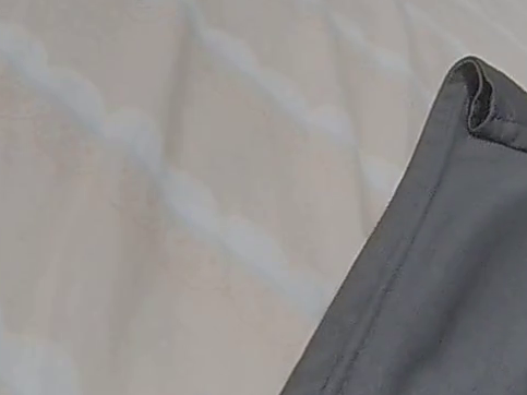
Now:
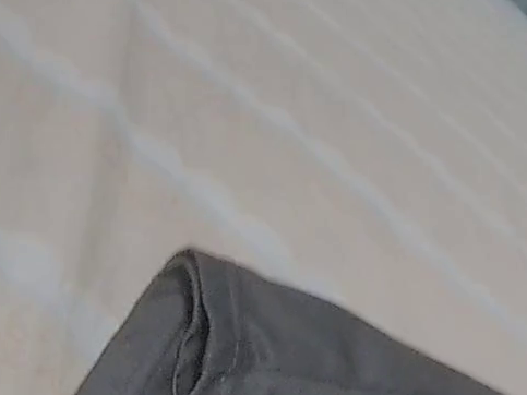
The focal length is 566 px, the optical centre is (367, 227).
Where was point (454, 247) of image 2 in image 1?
out of view
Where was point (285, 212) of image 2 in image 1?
[494, 60]
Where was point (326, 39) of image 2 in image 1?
out of view
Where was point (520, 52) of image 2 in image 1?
out of view
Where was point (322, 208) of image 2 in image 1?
[511, 63]
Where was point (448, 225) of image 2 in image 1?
out of view
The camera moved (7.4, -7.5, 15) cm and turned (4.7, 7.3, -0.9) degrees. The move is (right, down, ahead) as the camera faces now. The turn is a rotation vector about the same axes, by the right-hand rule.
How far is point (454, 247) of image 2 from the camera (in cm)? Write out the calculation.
Same point in image 1: out of view, so can't triangulate
Depth ≈ 30.6 cm
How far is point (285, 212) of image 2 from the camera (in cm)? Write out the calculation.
Same point in image 1: (494, 60)
Lens distortion: too large to triangulate
Depth ≈ 23.6 cm
